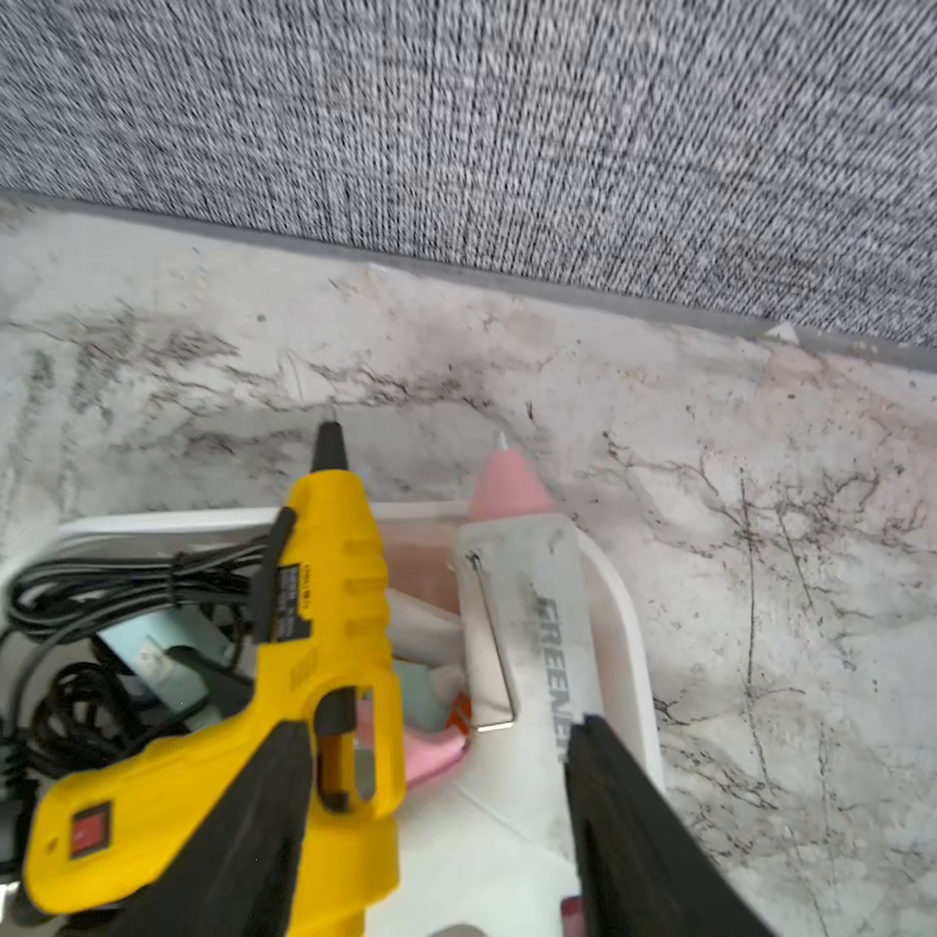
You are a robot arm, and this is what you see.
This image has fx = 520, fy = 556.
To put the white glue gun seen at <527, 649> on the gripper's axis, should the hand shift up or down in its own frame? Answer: Down.
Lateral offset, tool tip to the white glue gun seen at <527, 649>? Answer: 25 mm right.
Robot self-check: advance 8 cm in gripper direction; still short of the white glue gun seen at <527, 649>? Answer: Nope.
